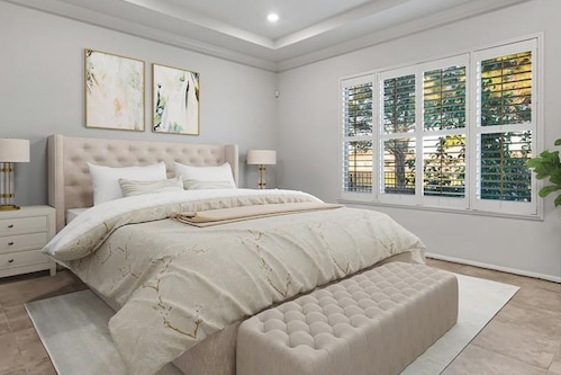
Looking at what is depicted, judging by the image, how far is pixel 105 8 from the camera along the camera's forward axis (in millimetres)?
3548

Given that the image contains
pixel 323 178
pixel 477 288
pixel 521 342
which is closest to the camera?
pixel 521 342

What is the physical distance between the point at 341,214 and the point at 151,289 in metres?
1.50

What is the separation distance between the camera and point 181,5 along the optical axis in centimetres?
377

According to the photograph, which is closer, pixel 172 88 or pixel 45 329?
pixel 45 329

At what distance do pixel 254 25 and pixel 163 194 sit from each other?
105 inches

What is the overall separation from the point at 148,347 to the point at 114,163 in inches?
112

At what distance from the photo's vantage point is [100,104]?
3.79 meters

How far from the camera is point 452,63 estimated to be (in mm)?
3714

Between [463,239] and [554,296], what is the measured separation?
3.25 feet

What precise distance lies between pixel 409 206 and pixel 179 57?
134 inches

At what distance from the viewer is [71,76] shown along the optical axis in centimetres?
359

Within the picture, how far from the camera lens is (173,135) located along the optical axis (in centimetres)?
442

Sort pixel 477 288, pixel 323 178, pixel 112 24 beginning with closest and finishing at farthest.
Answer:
1. pixel 477 288
2. pixel 112 24
3. pixel 323 178

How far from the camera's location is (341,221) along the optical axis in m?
2.44

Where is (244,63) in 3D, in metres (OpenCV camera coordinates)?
(-0.54, -1.85, 5.15)

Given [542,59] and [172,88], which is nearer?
[542,59]

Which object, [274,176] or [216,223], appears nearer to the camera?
[216,223]

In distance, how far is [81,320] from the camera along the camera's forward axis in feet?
7.60

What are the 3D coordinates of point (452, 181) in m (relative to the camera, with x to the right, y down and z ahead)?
(1.84, -0.07, 3.80)

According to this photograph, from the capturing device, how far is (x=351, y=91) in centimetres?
467

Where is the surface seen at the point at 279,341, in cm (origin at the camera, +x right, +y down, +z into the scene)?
(-1, 60, 141)

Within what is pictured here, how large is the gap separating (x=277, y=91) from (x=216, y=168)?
6.58ft
